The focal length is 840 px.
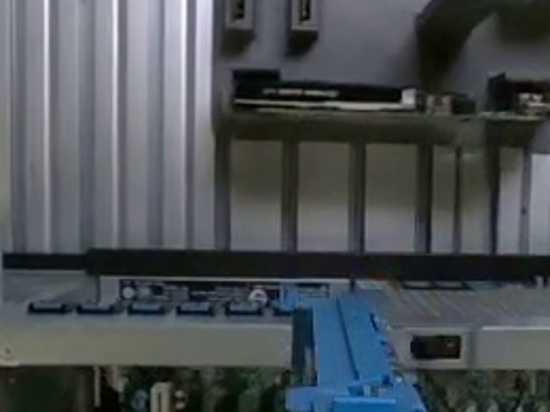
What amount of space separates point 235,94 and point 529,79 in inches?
7.07

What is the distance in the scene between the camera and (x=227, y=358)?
32.3cm

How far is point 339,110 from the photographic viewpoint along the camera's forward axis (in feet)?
1.349

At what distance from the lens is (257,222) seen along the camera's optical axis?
0.492 metres

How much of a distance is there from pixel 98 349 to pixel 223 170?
191 millimetres

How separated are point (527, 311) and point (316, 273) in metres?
0.143

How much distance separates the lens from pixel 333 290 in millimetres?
471

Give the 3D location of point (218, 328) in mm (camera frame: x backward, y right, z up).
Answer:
(-323, -22, -48)

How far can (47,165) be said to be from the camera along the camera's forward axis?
19.45 inches

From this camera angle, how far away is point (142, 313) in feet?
1.128

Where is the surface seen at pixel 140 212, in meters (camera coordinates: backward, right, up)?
(-0.492, -0.078, -0.004)

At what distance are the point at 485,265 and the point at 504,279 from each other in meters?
0.014

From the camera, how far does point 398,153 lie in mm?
492

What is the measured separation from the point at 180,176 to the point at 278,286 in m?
0.086

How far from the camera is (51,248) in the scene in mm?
494

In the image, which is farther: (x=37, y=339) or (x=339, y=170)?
(x=339, y=170)

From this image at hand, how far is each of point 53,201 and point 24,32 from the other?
9.9 cm

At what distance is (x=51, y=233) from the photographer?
495 millimetres

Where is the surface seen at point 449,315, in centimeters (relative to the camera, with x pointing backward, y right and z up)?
(-35.0, 7.4, -4.7)
